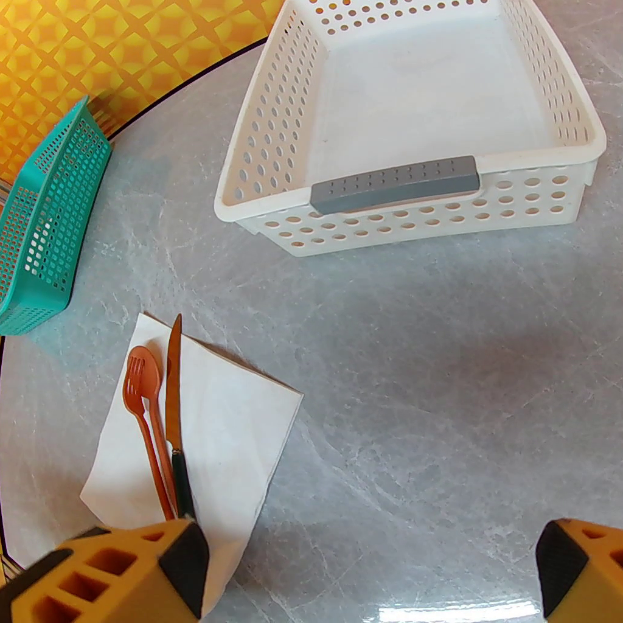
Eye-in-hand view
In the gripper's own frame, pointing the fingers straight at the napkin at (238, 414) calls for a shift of 8.7 centimeters left and 8.4 centimeters down.
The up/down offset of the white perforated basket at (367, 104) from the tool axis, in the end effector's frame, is 11.8 centimeters up.
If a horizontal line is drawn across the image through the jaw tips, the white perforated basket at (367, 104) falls above it.
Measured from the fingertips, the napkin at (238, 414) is 19.6 centimeters away.
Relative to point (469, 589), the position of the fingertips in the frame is higher.
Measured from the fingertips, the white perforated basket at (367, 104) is 32.3 centimeters away.
